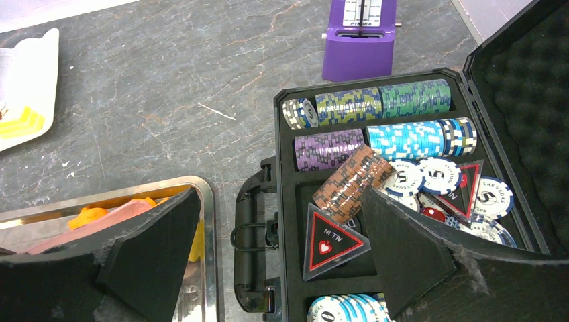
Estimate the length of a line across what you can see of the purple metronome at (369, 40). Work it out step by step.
Physical span ~ 8.0 cm
Endpoints: (325, 40), (394, 40)
Span in the image = 394 - 325 = 69 px
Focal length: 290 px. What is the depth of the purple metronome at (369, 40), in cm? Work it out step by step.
Depth = focal length * physical span / span in the image = 290 * 8.0 / 69 = 33.6 cm
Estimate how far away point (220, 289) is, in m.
0.30
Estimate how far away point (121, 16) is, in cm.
55.2
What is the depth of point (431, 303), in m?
0.08
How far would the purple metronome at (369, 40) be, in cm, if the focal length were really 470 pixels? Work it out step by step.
Depth = focal length * physical span / span in the image = 470 * 8.0 / 69 = 54.5 cm
